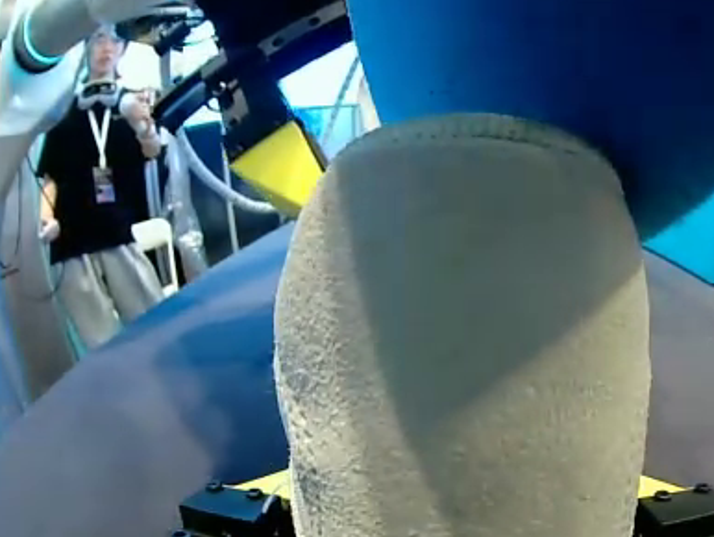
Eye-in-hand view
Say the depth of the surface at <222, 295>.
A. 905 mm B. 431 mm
B

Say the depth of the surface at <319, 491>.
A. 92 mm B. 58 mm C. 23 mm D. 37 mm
B

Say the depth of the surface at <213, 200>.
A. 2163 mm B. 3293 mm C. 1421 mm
A

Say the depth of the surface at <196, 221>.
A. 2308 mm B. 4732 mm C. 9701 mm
A

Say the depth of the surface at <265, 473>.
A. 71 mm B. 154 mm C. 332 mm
B

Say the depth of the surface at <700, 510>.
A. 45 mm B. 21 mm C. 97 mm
A

